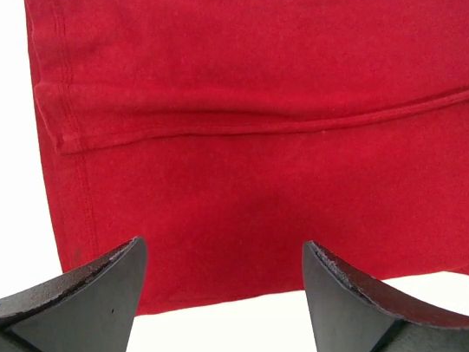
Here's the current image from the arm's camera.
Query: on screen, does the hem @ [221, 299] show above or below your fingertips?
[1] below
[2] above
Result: 1
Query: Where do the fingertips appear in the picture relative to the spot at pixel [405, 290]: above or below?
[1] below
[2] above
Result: 2
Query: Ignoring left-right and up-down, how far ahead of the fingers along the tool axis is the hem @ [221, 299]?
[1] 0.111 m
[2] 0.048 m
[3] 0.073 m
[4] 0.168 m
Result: 2
